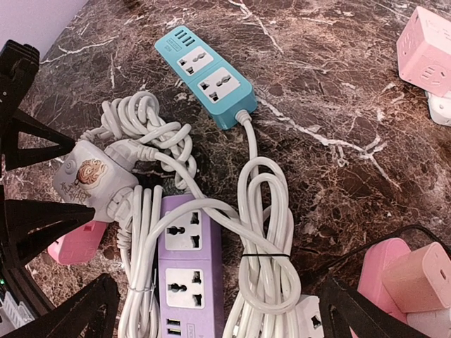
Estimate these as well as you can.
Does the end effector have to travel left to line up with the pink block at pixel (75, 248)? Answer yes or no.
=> yes
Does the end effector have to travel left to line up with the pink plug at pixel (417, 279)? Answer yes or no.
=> no
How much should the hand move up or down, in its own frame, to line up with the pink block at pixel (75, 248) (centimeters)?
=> 6.7 down
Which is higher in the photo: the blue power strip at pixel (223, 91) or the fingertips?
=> the blue power strip at pixel (223, 91)
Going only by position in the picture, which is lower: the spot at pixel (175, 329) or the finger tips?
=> the spot at pixel (175, 329)
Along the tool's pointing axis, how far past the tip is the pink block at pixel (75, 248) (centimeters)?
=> 8.4
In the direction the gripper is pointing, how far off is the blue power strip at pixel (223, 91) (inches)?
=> 6.9
